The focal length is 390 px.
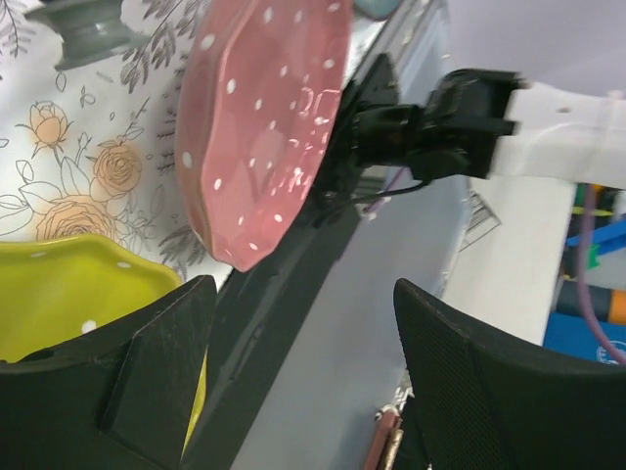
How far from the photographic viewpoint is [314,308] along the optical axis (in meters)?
0.403

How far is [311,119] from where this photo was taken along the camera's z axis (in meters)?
0.295

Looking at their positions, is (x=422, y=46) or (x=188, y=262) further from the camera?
(x=422, y=46)

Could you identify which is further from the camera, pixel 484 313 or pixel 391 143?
pixel 484 313

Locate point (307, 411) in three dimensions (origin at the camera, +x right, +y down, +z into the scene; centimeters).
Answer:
(0.3, 19.4, 42.8)

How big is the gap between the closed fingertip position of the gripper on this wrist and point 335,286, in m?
0.286

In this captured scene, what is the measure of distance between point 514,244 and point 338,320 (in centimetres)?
224.0

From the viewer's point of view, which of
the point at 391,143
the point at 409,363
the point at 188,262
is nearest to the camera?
the point at 409,363

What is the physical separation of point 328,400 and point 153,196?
346 mm

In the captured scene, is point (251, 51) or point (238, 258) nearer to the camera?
point (251, 51)

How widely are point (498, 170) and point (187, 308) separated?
28.8 cm

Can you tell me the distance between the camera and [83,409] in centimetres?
6.4

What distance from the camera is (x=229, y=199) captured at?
22.6cm

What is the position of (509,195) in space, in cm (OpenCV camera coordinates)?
(136.3, -28.9, 254.9)

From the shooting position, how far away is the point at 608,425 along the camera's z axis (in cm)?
4.7

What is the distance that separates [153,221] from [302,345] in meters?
0.221

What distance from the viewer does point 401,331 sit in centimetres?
13.7

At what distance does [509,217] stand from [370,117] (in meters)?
2.409

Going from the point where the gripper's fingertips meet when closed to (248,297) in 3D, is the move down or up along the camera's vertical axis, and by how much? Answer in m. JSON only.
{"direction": "down", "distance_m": 0.030}

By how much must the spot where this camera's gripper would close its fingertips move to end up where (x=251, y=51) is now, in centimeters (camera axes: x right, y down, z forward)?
(-2.5, -11.0, 3.8)

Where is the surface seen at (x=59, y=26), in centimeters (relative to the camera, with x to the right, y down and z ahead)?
(-6.7, -5.8, 10.3)

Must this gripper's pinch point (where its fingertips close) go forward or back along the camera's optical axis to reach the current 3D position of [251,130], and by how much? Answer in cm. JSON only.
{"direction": "forward", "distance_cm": 7.4}

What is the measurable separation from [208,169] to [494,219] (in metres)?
2.536

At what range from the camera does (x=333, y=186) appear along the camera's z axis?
0.377 meters

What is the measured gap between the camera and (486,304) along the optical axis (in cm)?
214.6

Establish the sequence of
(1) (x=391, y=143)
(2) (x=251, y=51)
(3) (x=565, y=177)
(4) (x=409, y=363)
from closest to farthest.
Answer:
1. (4) (x=409, y=363)
2. (2) (x=251, y=51)
3. (3) (x=565, y=177)
4. (1) (x=391, y=143)

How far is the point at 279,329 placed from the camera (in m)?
0.358
